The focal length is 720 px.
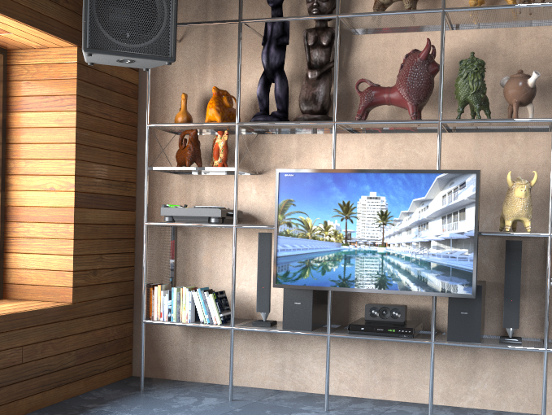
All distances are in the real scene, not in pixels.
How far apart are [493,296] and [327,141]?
4.32ft

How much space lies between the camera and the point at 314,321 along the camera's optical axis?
13.0 ft

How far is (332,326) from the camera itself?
4137mm

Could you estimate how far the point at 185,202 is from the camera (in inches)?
181

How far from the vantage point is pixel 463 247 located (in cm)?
353

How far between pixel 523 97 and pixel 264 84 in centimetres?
144

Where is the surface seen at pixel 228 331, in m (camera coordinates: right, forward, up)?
(-0.30, 4.46, -0.77)

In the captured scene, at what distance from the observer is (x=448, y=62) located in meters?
4.07

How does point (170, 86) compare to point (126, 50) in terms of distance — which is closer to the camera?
point (126, 50)

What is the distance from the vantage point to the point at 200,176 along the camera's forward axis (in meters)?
4.56

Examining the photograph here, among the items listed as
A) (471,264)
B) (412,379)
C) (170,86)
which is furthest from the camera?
(170,86)

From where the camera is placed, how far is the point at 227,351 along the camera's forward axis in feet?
14.6

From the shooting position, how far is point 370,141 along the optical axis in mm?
4205

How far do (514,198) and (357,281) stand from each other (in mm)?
895

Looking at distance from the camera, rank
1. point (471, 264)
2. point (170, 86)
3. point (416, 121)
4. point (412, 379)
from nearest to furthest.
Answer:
point (471, 264) → point (416, 121) → point (412, 379) → point (170, 86)

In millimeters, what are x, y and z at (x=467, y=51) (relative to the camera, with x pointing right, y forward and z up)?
(1077, 4035, 873)

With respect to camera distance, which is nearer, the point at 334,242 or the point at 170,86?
the point at 334,242

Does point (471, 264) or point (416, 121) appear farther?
point (416, 121)

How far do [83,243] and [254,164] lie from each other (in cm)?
111

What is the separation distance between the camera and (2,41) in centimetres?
410

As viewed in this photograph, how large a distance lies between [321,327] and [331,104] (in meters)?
1.31

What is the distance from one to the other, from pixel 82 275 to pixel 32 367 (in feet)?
2.01

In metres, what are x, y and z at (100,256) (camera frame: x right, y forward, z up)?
(-1.04, 4.33, -0.29)
